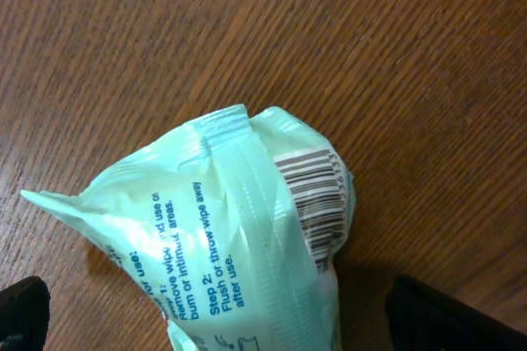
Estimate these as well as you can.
[request] If I put my fingers on the left side of the green packet seen at (216, 212), from the camera's view, are they between the green packet seen at (216, 212) and the printed barcode?
[reply] no
[request] Pulling a string tight with the green packet seen at (216, 212) as the anchor and the printed barcode as the far end, which way does it stretch in the image, right or left?
[reply] right
